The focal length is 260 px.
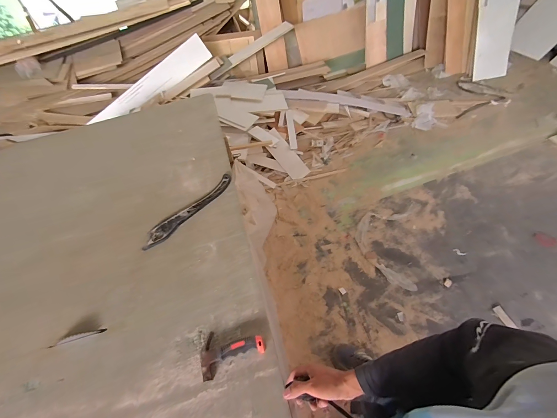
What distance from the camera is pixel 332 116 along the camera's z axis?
213.3 cm

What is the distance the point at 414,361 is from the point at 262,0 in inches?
105.63

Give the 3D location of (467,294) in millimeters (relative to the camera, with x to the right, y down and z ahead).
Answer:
(982, 442, 1344)

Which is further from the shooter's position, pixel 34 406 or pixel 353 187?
pixel 353 187

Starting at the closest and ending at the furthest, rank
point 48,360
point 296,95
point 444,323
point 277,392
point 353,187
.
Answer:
point 277,392 < point 48,360 < point 444,323 < point 353,187 < point 296,95

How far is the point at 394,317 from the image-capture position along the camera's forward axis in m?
1.328

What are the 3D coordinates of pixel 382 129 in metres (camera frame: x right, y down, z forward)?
(0.869, -0.669, 2.116)

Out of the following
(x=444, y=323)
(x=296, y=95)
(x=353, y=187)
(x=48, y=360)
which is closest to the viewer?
(x=48, y=360)

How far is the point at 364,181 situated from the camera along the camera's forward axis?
184.6 centimetres

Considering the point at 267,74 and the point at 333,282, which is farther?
the point at 267,74

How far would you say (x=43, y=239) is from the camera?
0.833 metres

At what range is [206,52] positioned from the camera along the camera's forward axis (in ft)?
6.935

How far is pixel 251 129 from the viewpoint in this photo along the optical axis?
5.999 ft

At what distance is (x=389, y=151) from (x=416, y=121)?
0.397 m

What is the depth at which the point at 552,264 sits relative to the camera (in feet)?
4.493

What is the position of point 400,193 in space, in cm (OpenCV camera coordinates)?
(84.9, -11.3, 178.2)

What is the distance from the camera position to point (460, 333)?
1.229 feet

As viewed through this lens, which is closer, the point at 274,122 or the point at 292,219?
the point at 292,219

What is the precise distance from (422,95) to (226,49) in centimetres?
187.0

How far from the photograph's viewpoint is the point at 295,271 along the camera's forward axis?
154.5 cm

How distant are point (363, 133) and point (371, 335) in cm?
154.8

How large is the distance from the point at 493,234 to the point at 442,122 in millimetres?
1098

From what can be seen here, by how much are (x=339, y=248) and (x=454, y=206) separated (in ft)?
2.544
